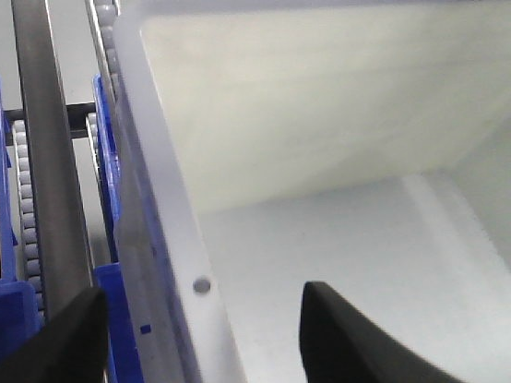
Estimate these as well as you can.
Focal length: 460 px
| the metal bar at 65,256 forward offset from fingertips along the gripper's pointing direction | 22.7 cm |
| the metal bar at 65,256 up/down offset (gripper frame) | down: 10.5 cm |
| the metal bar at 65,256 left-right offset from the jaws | left: 10.9 cm |
